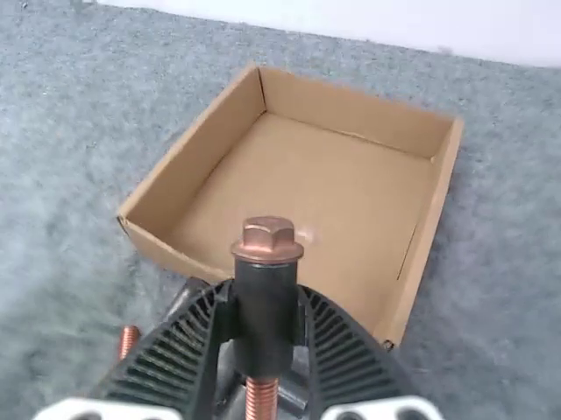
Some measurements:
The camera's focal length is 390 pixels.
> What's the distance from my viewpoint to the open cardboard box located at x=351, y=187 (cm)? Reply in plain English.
The open cardboard box located at x=351, y=187 has a depth from the camera of 27.6cm.
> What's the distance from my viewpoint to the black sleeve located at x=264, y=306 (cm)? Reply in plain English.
The black sleeve located at x=264, y=306 has a depth from the camera of 11.5cm.
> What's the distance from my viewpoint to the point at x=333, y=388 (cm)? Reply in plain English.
The point at x=333, y=388 has a depth from the camera of 8.2cm.
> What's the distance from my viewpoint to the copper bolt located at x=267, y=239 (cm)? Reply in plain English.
The copper bolt located at x=267, y=239 has a depth from the camera of 11.3cm.
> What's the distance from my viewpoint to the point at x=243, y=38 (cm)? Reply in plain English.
The point at x=243, y=38 has a depth from the camera of 39.8cm.
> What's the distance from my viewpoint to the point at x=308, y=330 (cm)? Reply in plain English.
The point at x=308, y=330 has a depth from the camera of 10.2cm.
